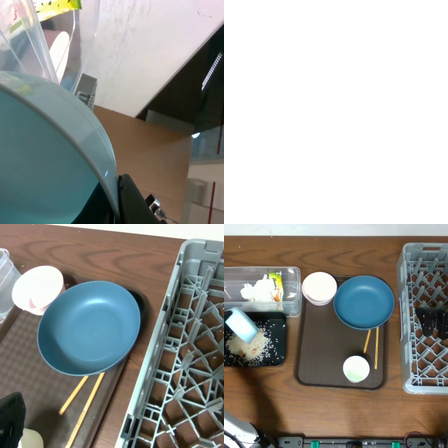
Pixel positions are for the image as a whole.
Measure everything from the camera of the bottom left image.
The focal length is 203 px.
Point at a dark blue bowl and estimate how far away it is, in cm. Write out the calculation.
Pixel: (89, 326)
Endpoints: (51, 366), (127, 290)
Apparent size = sqrt((127 - 51)**2 + (366 - 290)**2) = 107 px
Actual size ~ 20.4 cm
Depth = focal length * actual size / apparent size = 203 * 20.4 / 107 = 38.7 cm
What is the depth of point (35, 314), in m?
0.451
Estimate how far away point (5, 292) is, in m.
0.444
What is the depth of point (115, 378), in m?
0.378
